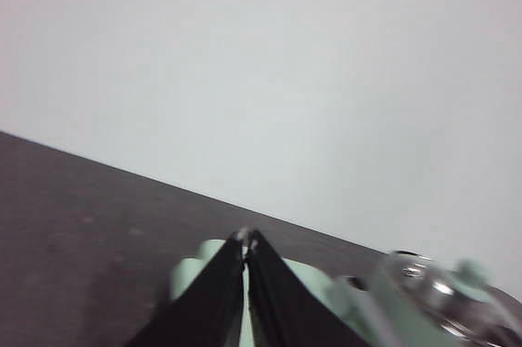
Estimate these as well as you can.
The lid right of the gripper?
yes
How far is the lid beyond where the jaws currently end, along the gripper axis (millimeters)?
The forward distance from the fingertips along the gripper's axis to the lid is 241 millimeters.
